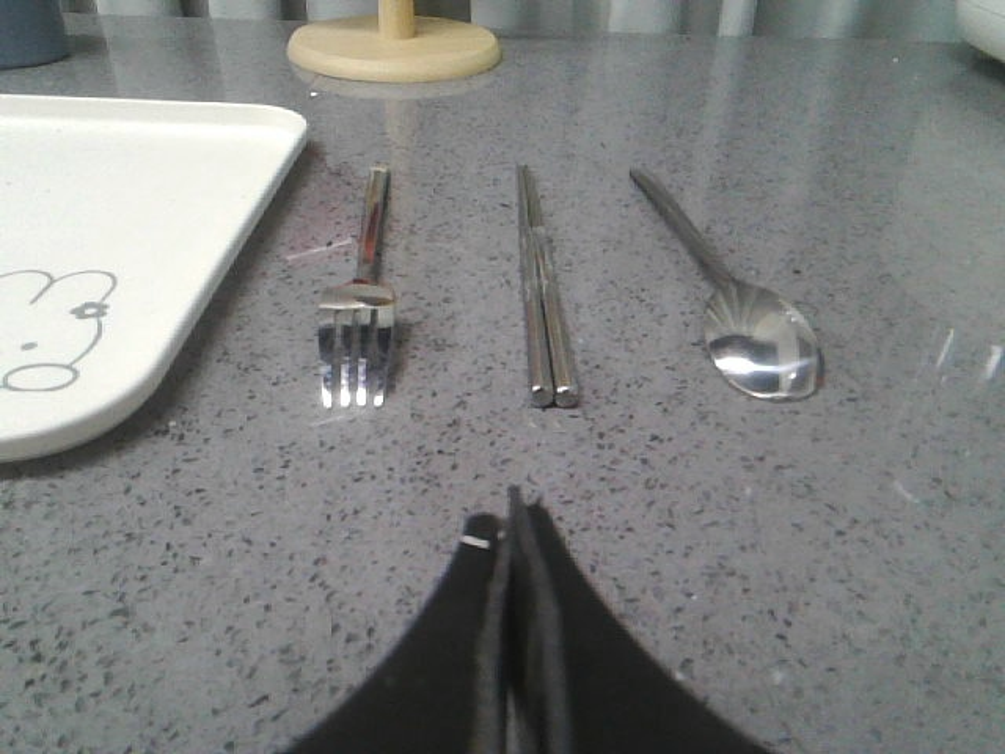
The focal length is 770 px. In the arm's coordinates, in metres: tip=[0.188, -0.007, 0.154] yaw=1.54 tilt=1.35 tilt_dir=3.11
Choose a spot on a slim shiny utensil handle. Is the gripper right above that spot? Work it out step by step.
Slim shiny utensil handle: pixel (699, 250)
Spot straight below the gripper: (522, 749)
Gap right in the image ≈ 0.075 m
Gap up in the image ≈ 0.200 m
Image right, in the arm's axes = (cos(yaw), sin(yaw)) = (cos(1.54), sin(1.54)) = (0.031, 1.000)
Image up, in the arm's axes = (-sin(yaw), cos(yaw)) = (-1.000, 0.031)
Move = gap right * image right + gap up * image up = 0.075 * (0.031, 1.000) + 0.200 * (-1.000, 0.031) = (-0.198, 0.081) m
Goal = tip + move = (0.188, -0.007) + (-0.198, 0.081) = (-0.010, 0.074) m
Length of the move = sqrt((-0.198)^2 + 0.081^2) = 0.214 m
Lined up (within 0.02 m)? 0.214 >= 0.02, so no
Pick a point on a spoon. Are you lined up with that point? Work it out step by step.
Spoon: pixel (762, 346)
Spot straight below the gripper: (522, 749)
Gap right in the image ≈ 0.082 m
Gap up in the image ≈ 0.136 m
Image right, in the arm's axes = (cos(yaw), sin(yaw)) = (cos(1.54), sin(1.54)) = (0.031, 1.000)
Image up, in the arm's axes = (-sin(yaw), cos(yaw)) = (-1.000, 0.031)
Move = gap right * image right + gap up * image up = 0.082 * (0.031, 1.000) + 0.136 * (-1.000, 0.031) = (-0.133, 0.086) m
Goal = tip + move = (0.188, -0.007) + (-0.133, 0.086) = (0.055, 0.079) m
Length of the move = sqrt((-0.133)^2 + 0.086^2) = 0.158 m
Lined up (within 0.02 m)? 0.158 >= 0.02, so no
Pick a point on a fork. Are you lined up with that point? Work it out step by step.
Fork: pixel (357, 310)
Spot straight below the gripper: (522, 749)
Gap right in the image ≈ -0.046 m
Gap up in the image ≈ 0.123 m
Image right, in the arm's axes = (cos(yaw), sin(yaw)) = (cos(1.54), sin(1.54)) = (0.031, 1.000)
Image up, in the arm's axes = (-sin(yaw), cos(yaw)) = (-1.000, 0.031)
Move = gap right * image right + gap up * image up = -0.046 * (0.031, 1.000) + 0.123 * (-1.000, 0.031) = (-0.124, -0.042) m
Goal = tip + move = (0.188, -0.007) + (-0.124, -0.042) = (0.064, -0.049) m
Length of the move = sqrt((-0.124)^2 + (-0.042)^2) = 0.131 m
Lined up (within 0.02 m)? 0.131 >= 0.02, so no
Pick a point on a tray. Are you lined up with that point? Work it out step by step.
Tray: pixel (134, 200)
Spot straight below the gripper: (522, 749)
Gap right in the image ≈ -0.159 m
Gap up in the image ≈ 0.234 m
Image right, in the arm's axes = (cos(yaw), sin(yaw)) = (cos(1.54), sin(1.54)) = (0.031, 1.000)
Image up, in the arm's axes = (-sin(yaw), cos(yaw)) = (-1.000, 0.031)
Move = gap right * image right + gap up * image up = -0.159 * (0.031, 1.000) + 0.234 * (-1.000, 0.031) = (-0.239, -0.152) m
Goal = tip + move = (0.188, -0.007) + (-0.239, -0.152) = (-0.051, -0.159) m
Length of the move = sqrt((-0.239)^2 + (-0.152)^2) = 0.283 m
Lined up (within 0.02 m)? 0.283 >= 0.02, so no
